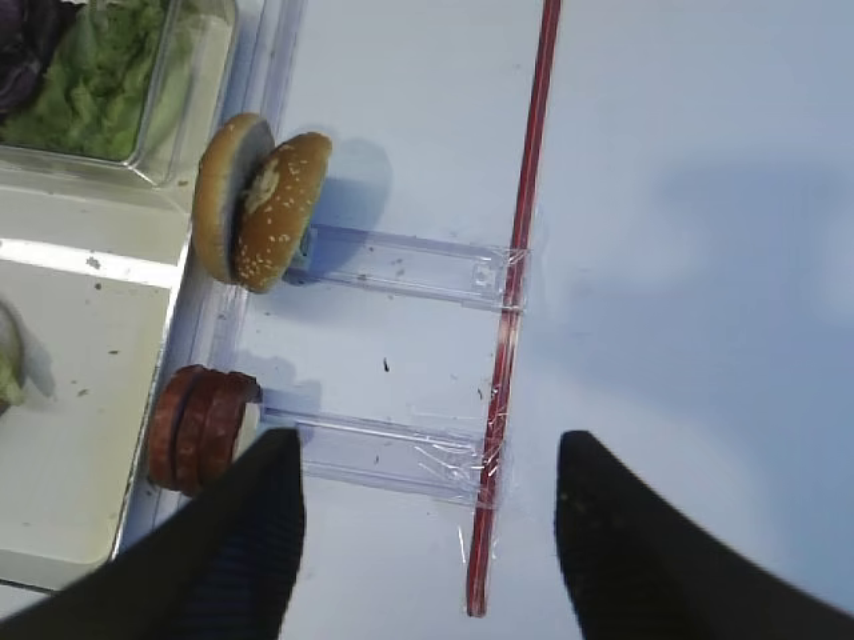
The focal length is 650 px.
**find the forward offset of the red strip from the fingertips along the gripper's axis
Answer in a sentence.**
Along the tool axis, the red strip sits beyond the tool tip by 10.0 inches.

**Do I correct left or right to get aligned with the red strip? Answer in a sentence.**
With the gripper as reference, the red strip sits to the right.

